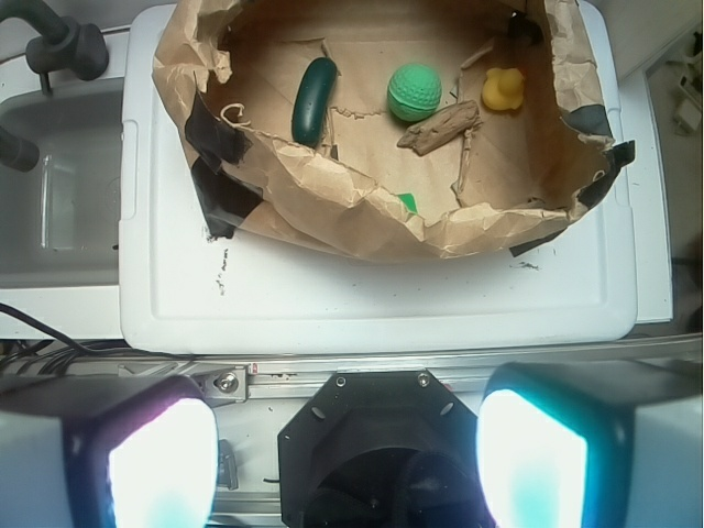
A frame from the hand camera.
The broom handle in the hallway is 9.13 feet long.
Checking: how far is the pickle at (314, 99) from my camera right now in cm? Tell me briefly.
Close to 27.0 centimetres.

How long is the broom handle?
The broom handle is 9.13 feet long.

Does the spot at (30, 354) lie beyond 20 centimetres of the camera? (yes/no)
Yes.

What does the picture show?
A gripper's view of a torn brown paper container holding a few small objects, resting on a white plastic surface beside a grey sink.

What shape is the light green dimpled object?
Round, like a ball

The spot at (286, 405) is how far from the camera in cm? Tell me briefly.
29.0 centimetres or so.

